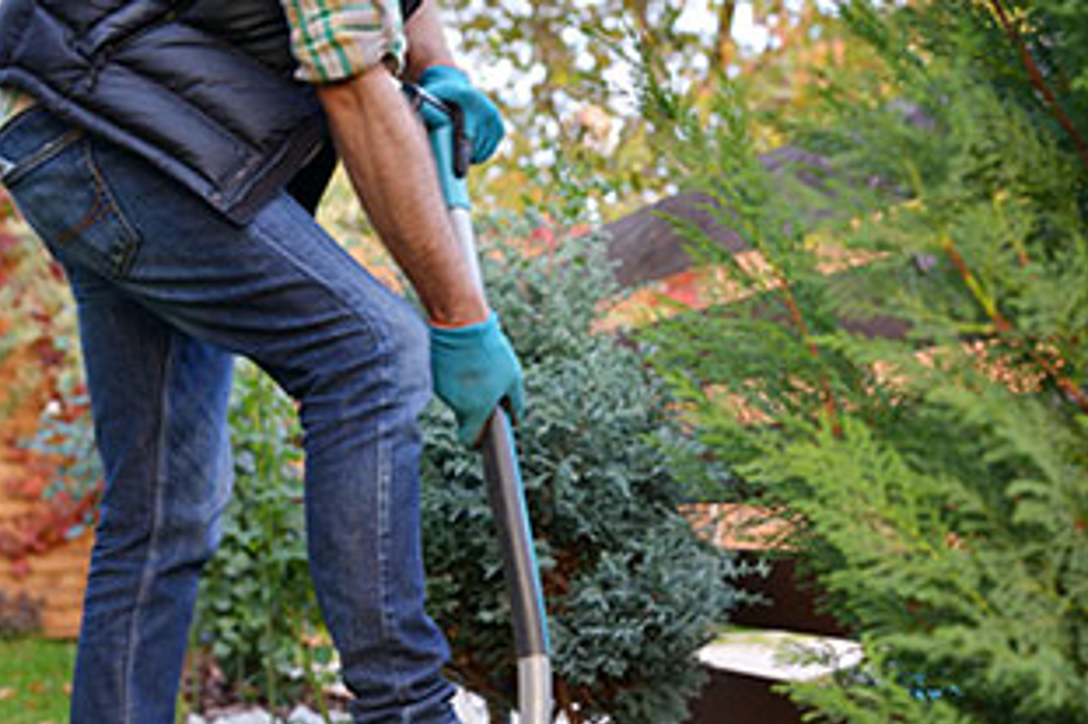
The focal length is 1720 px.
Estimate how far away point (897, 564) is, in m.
1.430
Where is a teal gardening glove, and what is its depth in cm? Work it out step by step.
Position in the image: (477, 375)
Edges: (460, 330), (477, 442)
Apparent size = sqrt((477 - 460)^2 + (442 - 330)^2) = 113 px
Actual size ≈ 14.3 cm
Depth = focal length * actual size / apparent size = 1720 * 14.3 / 113 = 217.7 cm
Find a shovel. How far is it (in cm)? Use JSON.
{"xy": [530, 666], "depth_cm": 215.5}
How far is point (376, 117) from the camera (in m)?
1.979
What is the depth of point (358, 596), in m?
2.054
